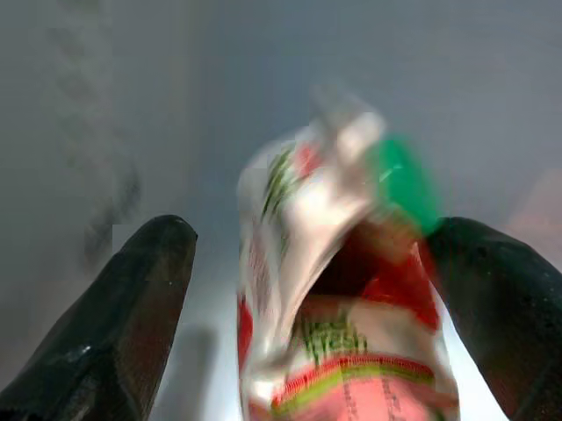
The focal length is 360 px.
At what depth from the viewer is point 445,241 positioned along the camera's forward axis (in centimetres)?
8.6

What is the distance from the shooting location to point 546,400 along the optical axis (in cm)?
6.2

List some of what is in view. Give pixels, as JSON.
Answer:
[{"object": "carton", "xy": [342, 289]}]

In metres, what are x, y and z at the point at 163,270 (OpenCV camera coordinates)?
(-0.025, 0.014, 0.076)

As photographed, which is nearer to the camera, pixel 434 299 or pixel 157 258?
pixel 157 258

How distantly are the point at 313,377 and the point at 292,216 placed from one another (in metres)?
0.04

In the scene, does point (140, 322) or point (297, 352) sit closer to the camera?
point (140, 322)

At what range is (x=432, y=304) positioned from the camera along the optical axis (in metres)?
0.10

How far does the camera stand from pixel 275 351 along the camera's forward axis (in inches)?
3.45

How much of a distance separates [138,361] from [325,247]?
0.04 meters

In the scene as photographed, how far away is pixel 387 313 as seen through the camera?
0.09m

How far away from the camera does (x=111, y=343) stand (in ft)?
0.19

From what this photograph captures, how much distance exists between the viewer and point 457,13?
0.629 ft

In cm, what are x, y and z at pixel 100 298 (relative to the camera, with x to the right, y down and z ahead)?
(-3.2, 1.6, 6.3)

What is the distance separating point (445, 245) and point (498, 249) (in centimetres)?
1.5

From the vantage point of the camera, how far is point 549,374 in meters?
0.06
